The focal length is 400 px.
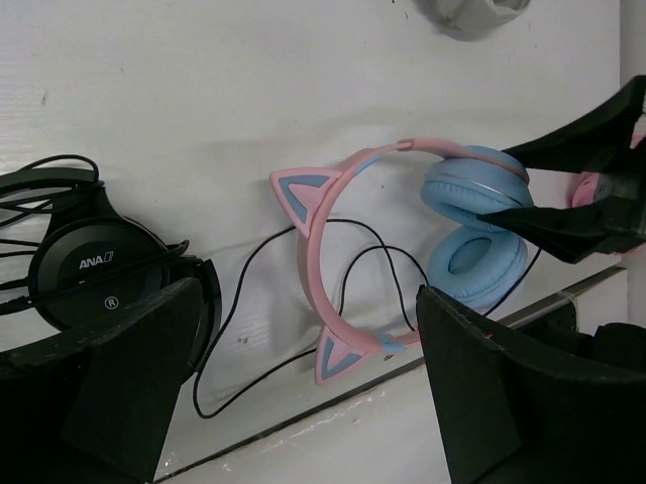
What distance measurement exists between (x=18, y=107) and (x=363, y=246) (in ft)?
0.910

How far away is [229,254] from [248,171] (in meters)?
0.067

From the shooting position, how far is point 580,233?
239 millimetres

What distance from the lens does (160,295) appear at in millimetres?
121

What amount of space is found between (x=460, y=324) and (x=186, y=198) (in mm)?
237

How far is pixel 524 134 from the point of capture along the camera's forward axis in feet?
1.691

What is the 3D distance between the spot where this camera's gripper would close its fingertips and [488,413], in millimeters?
80

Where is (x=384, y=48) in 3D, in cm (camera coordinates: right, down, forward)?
(5.9, -19.0, 37.9)

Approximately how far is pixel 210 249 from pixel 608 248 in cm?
27.5

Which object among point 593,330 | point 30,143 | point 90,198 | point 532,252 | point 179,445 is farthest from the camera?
point 593,330

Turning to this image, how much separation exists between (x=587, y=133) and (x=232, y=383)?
31.4 centimetres

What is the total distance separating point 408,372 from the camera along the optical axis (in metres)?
0.419

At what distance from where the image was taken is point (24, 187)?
0.192 meters

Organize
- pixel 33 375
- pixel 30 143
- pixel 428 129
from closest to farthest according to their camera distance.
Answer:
1. pixel 33 375
2. pixel 30 143
3. pixel 428 129

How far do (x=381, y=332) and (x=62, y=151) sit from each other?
1.006ft

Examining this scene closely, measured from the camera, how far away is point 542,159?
11.93 inches

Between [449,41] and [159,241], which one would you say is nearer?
[159,241]

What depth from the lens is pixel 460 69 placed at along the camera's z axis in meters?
0.441

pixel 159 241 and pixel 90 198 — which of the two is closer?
pixel 90 198

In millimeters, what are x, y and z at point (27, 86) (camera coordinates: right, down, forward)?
(-176, -95, 234)

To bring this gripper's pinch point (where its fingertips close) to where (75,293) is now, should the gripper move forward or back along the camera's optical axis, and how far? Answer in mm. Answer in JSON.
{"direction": "forward", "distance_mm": 51}

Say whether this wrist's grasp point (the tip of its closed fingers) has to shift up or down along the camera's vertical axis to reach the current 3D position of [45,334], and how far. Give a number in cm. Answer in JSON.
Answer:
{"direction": "down", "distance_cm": 3.8}

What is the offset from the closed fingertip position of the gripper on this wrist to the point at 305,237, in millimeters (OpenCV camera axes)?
(-6, -22, 120)

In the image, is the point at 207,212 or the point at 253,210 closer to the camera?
the point at 207,212

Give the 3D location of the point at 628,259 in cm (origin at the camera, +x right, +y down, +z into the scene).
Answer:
(54.3, 2.5, 69.7)

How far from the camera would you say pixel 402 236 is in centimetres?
40.7

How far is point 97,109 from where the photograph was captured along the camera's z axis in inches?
10.01
